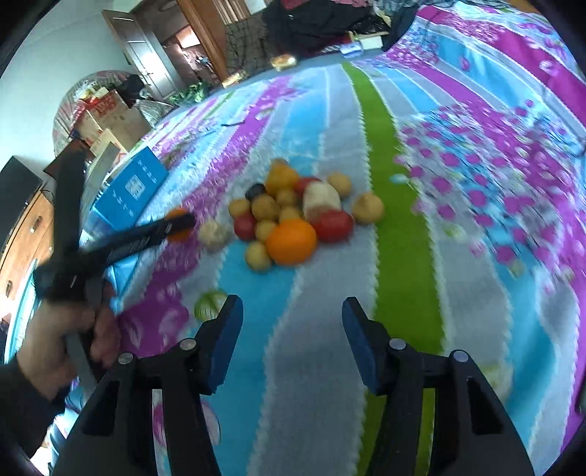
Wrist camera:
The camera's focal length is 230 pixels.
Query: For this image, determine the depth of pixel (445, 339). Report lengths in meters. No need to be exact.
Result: roughly 0.10 m
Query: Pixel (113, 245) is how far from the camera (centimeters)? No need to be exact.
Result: roughly 12 cm
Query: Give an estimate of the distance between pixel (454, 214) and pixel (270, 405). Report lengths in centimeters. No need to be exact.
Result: roughly 20 cm
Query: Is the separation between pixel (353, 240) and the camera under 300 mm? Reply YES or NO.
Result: YES
